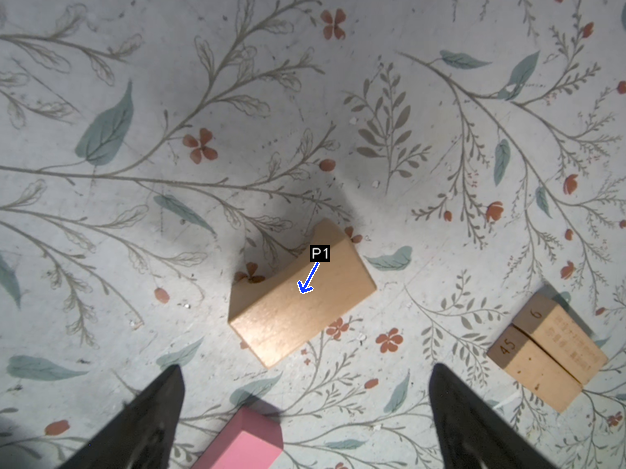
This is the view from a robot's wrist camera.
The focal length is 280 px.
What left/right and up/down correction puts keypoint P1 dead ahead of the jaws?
Left by 0.1 cm, then up by 1.2 cm
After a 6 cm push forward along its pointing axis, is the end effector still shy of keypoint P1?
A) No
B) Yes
A
